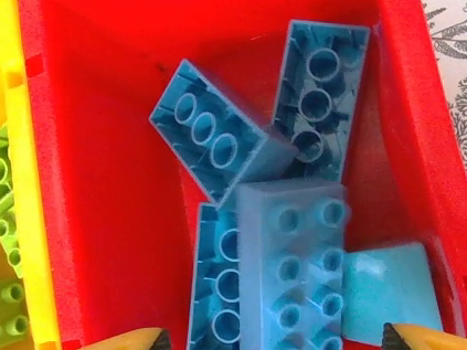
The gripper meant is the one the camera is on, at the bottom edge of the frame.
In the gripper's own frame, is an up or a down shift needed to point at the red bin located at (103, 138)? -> Go up.
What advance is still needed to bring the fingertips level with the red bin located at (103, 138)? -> Around 7.5 centimeters to go.
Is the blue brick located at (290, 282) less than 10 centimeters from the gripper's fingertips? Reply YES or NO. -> YES
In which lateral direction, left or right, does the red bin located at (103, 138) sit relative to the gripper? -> Left for the red bin located at (103, 138).
